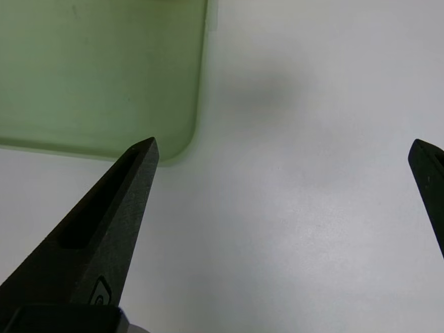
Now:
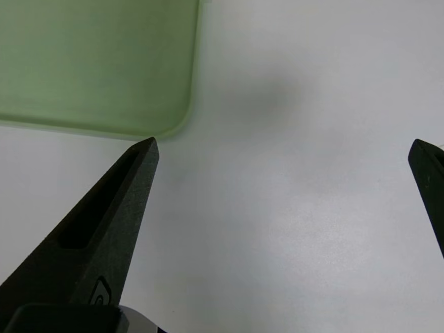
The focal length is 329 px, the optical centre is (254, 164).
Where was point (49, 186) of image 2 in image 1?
[60, 207]
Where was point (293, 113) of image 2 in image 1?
[296, 135]
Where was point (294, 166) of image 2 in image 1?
[298, 187]
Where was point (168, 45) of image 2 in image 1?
[175, 70]
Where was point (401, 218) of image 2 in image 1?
[402, 236]
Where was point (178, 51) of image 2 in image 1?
[184, 76]
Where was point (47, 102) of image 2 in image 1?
[57, 126]
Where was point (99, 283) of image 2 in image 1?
on the gripper
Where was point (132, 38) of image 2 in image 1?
[140, 63]
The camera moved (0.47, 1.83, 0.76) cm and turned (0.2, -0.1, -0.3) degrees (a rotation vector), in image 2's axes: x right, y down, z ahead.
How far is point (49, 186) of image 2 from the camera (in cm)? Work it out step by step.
In image 1: (60, 207)
Lens distortion: small
With the camera's turn undone = (60, 207) rotated by (-0.2, 0.1, 0.3) degrees = (60, 207)
Parallax in y = 207 - 186 = 21 px
Pixels from centre = 207 - 164 = 43 px
Depth = (focal length * move down - pixels from centre * move ahead) / parallax = (329 * 1.83 - 43 * 0.76) / 21 = (602.07 - 32.68) / 21 = 569.39 / 21 = 27.1 cm
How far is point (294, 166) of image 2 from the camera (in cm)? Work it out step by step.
In image 1: (298, 187)
Lens distortion: small
With the camera's turn undone = (298, 187) rotated by (-0.2, 0.1, 0.3) degrees = (298, 188)
Parallax in y = 188 - 166 = 22 px
Pixels from centre = 188 - 164 = 24 px
Depth = (focal length * move down - pixels from centre * move ahead) / parallax = (329 * 1.83 - 24 * 0.76) / 22 = (602.07 - 18.24) / 22 = 583.83 / 22 = 26.5 cm
